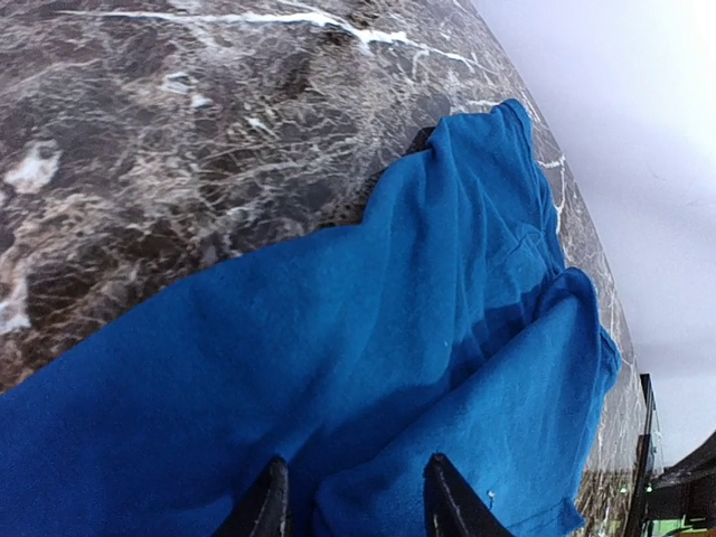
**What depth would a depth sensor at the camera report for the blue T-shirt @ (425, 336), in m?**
About 0.136 m.

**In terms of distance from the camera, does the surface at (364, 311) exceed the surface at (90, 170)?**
Yes

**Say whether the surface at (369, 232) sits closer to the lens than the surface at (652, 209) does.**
Yes

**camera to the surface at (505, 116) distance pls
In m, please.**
I'd say 0.244 m.

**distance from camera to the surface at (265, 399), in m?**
Approximately 0.096 m.

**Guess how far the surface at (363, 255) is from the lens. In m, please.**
Looks like 0.129 m.

